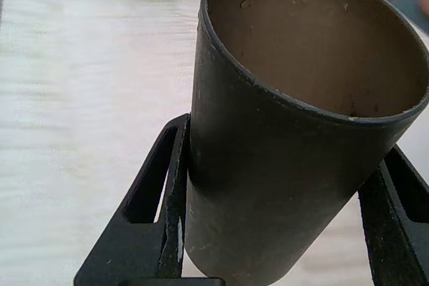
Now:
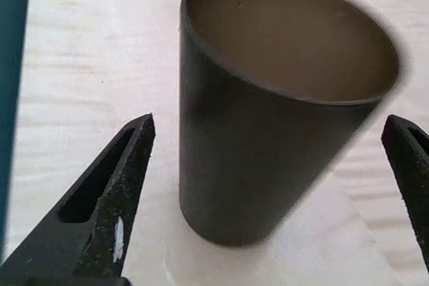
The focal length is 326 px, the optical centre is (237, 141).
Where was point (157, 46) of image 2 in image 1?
[119, 74]
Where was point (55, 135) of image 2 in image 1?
[19, 159]
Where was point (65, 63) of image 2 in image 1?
[31, 90]
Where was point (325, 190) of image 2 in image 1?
hidden
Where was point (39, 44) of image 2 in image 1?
[7, 71]
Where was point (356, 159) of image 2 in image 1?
hidden
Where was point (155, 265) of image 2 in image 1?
hidden
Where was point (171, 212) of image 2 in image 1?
hidden
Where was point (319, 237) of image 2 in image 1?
hidden
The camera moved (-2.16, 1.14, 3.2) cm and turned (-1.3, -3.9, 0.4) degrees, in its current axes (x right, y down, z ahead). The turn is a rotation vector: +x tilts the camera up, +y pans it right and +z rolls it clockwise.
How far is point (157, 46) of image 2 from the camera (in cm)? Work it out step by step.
In image 1: (119, 74)
Lens distortion: small
With the camera's turn undone = (119, 74) rotated by (1.3, 3.9, -0.4) degrees = (143, 69)
Shift in y = 69 - 46 = 23 px
Pixels from centre = 69 - 141 = -72 px
Depth = (focal length * move down - pixels from centre * move ahead) / shift = (326 * 1.14 - (-72) * 3.2) / 23 = (371.64 - (-230.4)) / 23 = 602.04 / 23 = 26.2 cm
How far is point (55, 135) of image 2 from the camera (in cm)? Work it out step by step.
In image 1: (19, 159)
Lens distortion: small
With the camera's turn undone = (19, 159) rotated by (1.3, 3.9, -0.4) degrees = (50, 152)
Shift in y = 152 - 135 = 17 px
Pixels from centre = 152 - 141 = 11 px
Depth = (focal length * move down - pixels from centre * move ahead) / shift = (326 * 1.14 - 11 * 3.2) / 17 = (371.64 - 35.2) / 17 = 336.44 / 17 = 19.8 cm
